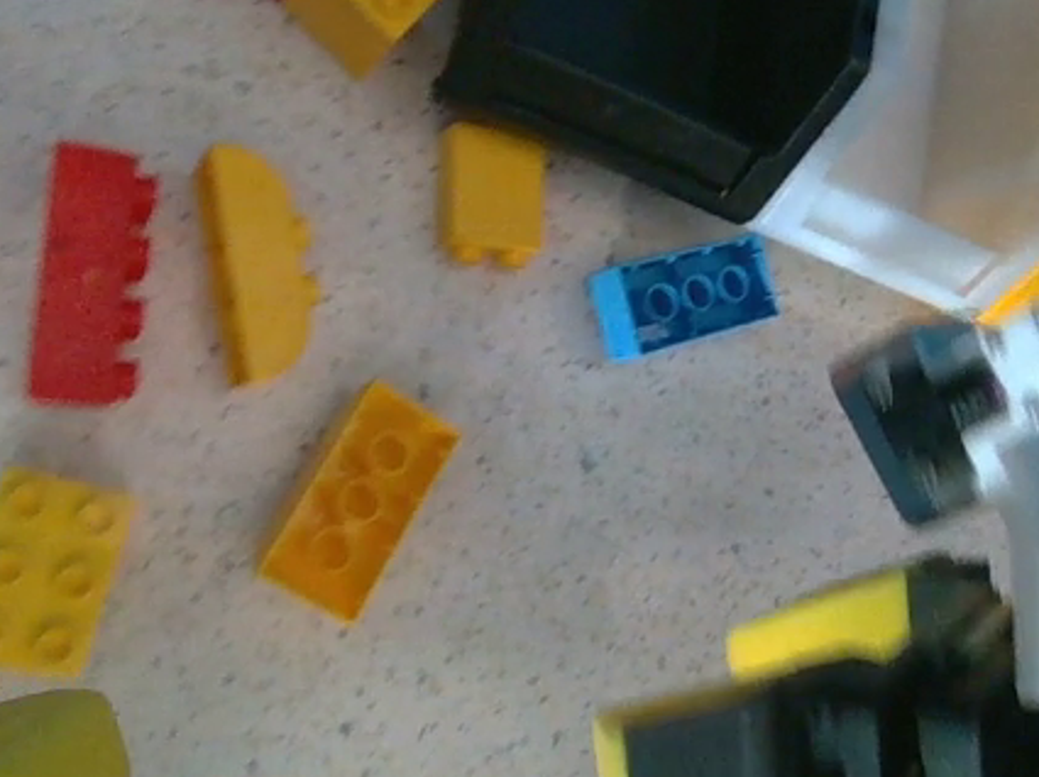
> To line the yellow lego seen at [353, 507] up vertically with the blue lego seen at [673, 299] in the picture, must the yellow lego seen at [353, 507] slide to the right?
Yes.
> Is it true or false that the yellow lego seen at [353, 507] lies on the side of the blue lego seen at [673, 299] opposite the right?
True.
